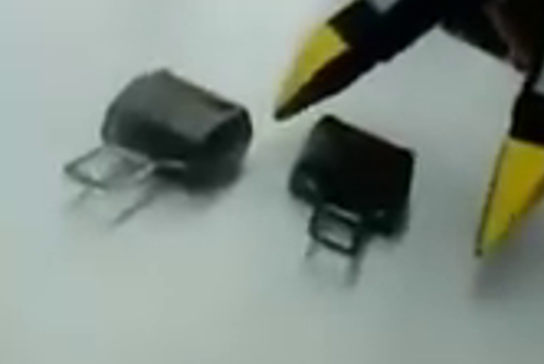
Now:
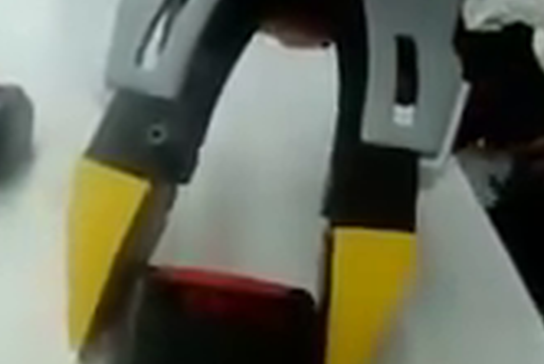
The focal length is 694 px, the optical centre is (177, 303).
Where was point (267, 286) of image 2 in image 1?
moved
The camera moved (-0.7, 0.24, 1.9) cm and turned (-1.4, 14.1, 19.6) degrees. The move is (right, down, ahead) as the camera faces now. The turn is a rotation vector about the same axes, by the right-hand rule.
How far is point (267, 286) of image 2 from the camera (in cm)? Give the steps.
In image 1: it moved, so can't triangulate
Depth ~ 17.0 cm
